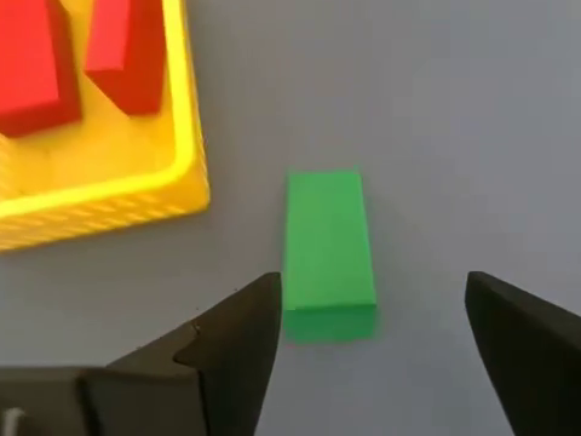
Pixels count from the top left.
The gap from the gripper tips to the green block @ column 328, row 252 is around 2.6 centimeters.
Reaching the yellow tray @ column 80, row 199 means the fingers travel 7.7 centimeters to the left, 2.6 centimeters up and 0.1 centimeters back.
